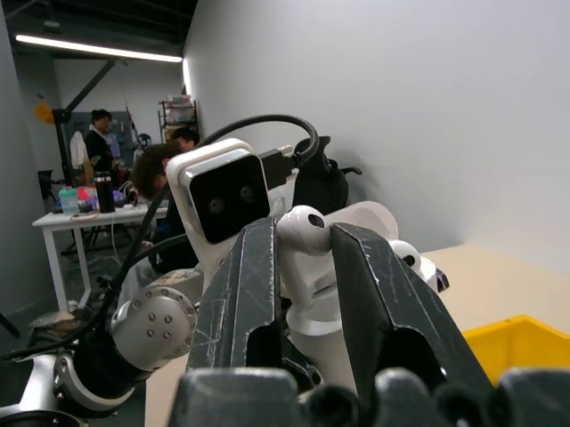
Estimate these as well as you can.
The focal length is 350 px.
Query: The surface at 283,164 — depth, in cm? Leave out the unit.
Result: 21
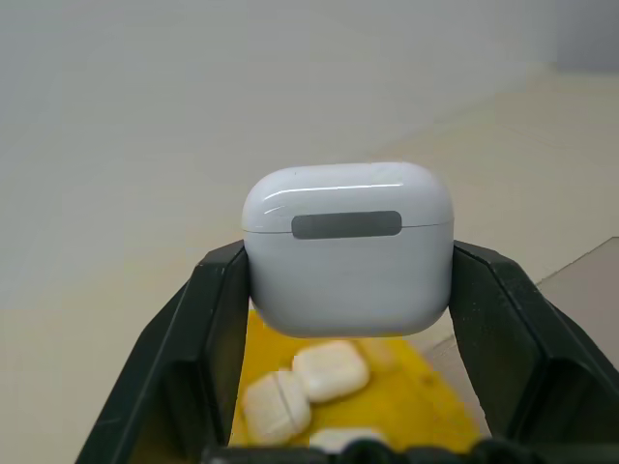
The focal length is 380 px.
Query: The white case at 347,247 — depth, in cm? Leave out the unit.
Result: 9
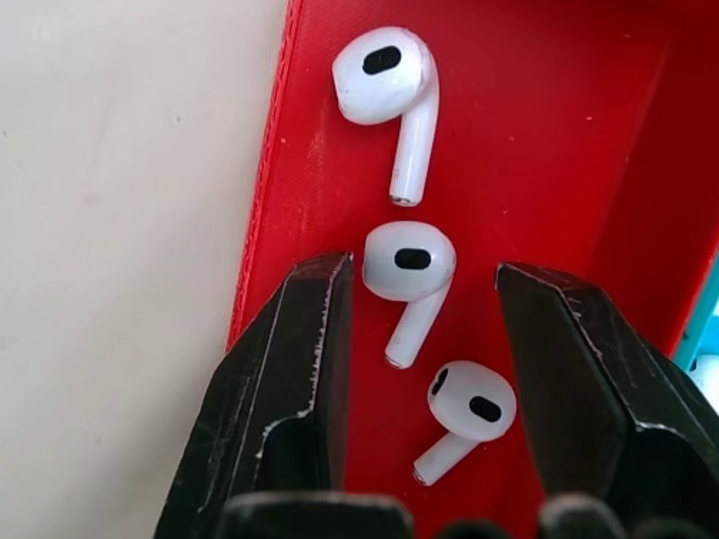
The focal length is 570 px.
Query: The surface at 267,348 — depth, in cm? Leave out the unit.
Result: 7
